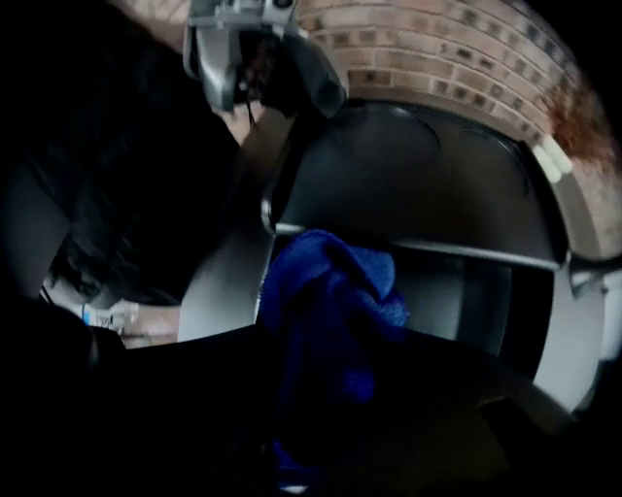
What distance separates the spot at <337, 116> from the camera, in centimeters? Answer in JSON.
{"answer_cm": 21.9}
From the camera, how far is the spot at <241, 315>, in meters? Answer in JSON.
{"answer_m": 0.145}
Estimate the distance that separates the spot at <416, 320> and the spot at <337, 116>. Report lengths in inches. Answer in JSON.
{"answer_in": 13.2}
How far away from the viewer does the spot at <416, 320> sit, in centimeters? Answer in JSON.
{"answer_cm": 11.2}
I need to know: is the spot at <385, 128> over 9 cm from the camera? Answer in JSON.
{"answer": true}
